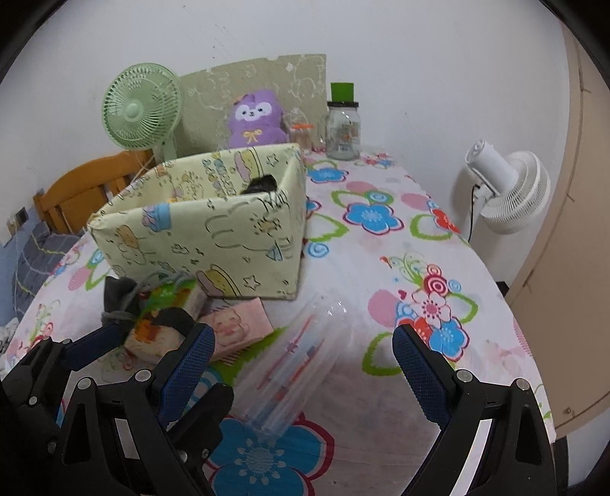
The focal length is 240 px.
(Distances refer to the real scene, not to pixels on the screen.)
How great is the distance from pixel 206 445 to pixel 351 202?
0.337 meters

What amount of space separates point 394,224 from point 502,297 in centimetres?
16.7

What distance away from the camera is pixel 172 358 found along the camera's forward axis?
0.262 feet

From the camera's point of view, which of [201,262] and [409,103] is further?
[409,103]

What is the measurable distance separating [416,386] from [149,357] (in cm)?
16.9

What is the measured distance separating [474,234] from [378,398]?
3.210 feet

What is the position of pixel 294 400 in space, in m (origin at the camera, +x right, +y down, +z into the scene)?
(-0.005, 0.083, 0.124)

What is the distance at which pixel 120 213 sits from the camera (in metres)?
0.147

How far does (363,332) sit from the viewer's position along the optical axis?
0.574ft

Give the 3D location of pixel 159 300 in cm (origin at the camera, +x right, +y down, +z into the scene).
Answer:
(-12.0, 3.3, 16.9)

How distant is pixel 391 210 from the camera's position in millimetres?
318

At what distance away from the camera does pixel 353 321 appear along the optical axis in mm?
183

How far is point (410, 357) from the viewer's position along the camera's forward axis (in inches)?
3.61

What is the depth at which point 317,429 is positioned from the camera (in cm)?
12.0

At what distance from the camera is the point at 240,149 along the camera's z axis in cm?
25.9

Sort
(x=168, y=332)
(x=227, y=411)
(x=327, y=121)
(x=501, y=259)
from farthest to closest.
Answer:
(x=501, y=259)
(x=327, y=121)
(x=168, y=332)
(x=227, y=411)

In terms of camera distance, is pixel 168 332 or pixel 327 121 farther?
pixel 327 121
